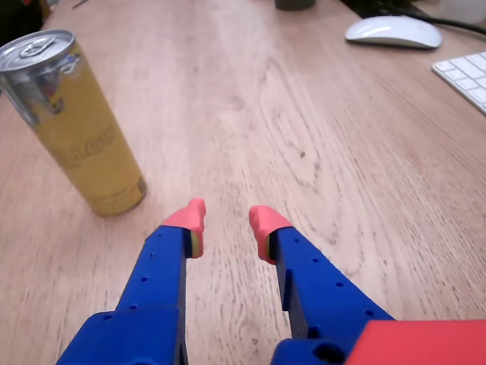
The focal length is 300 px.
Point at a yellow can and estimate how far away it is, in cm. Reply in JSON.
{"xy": [42, 70], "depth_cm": 17.5}
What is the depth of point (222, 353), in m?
0.187
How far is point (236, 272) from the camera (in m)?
0.220
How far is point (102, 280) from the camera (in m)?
0.230
